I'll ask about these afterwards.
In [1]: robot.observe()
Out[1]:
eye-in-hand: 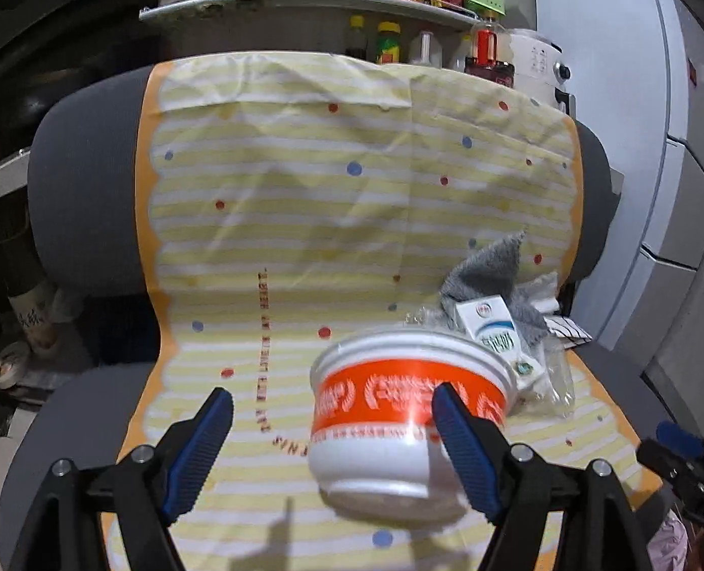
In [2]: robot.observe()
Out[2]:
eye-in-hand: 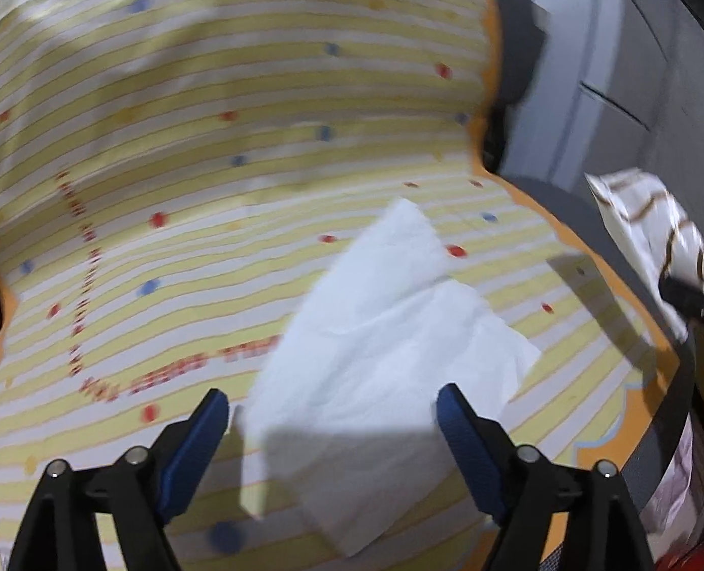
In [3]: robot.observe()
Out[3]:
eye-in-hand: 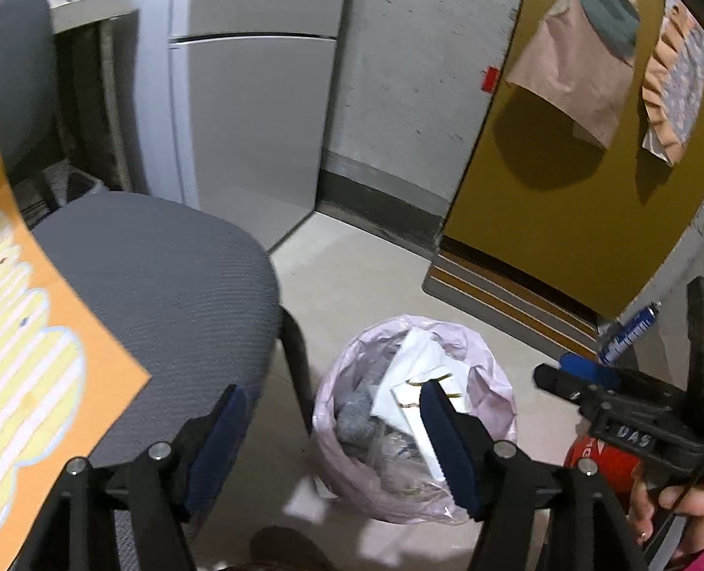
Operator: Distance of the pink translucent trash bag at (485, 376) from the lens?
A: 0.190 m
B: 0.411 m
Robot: B
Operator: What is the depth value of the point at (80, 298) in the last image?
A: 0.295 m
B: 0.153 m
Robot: B
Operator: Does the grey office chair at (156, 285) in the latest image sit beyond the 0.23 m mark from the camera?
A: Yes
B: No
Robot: B
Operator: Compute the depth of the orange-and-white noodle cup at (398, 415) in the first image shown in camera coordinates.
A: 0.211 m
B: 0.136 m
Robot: B
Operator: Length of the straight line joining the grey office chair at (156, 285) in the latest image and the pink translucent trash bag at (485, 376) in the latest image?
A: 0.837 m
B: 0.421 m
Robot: B
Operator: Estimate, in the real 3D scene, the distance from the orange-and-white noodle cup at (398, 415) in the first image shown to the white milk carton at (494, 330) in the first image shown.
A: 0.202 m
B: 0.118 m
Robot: A
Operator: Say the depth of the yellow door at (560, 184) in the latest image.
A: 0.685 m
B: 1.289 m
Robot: A
